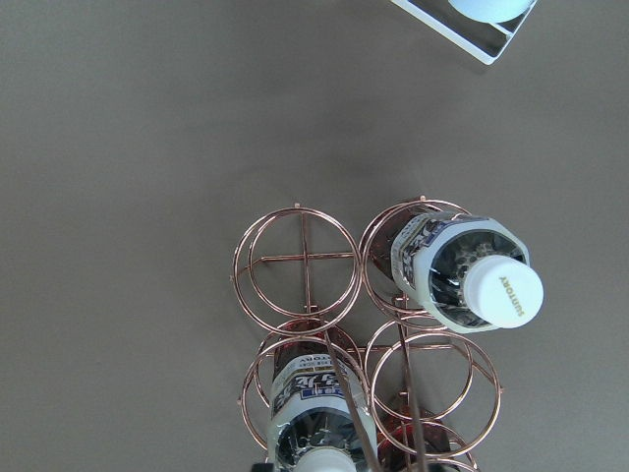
1. Work out how far the point at x=268, y=275 is from the camera's viewpoint. Reply in plain English.
Relative to the camera, the point at x=268, y=275 sits at a depth of 42.3 centimeters.
2. Camera distance of the point at x=116, y=389? Reply in plain English.
Relative to the camera, the point at x=116, y=389 sits at a depth of 43.2 centimeters.
3. Where along the depth axis is the point at x=114, y=427, counting from the camera? Reply in plain English.
In camera coordinates, the point at x=114, y=427 has a depth of 43.4 centimeters.
4. how far away is the point at x=419, y=283 from the camera in this shot
Reply in plain English.
The camera is separated from the point at x=419, y=283 by 25.3 centimeters.
